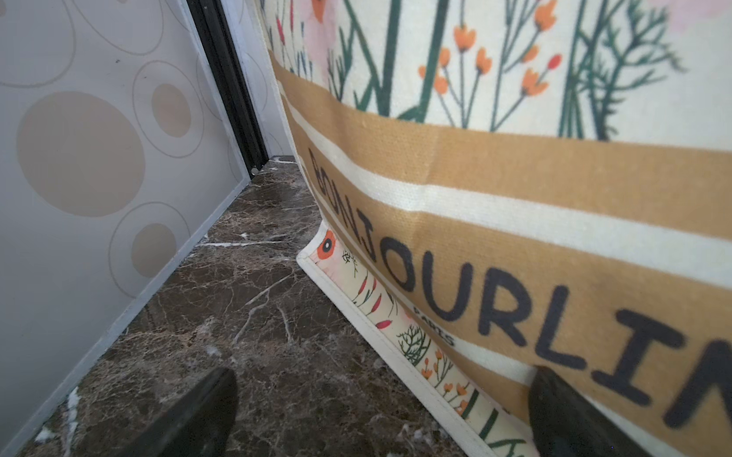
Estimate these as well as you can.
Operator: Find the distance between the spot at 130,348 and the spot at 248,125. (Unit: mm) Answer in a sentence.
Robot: The real-world distance between the spot at 130,348 and the spot at 248,125 is approximately 325 millimeters.
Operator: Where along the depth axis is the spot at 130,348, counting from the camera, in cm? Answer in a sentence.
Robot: The depth of the spot at 130,348 is 24.6 centimeters.
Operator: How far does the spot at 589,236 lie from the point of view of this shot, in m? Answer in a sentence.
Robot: Relative to the camera, the spot at 589,236 sits at a depth of 0.067 meters.
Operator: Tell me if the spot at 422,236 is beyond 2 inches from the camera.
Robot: Yes.
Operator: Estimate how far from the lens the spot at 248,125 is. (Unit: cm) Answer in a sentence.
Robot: The camera is separated from the spot at 248,125 by 46.6 centimeters.
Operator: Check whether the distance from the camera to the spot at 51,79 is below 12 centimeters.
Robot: No.
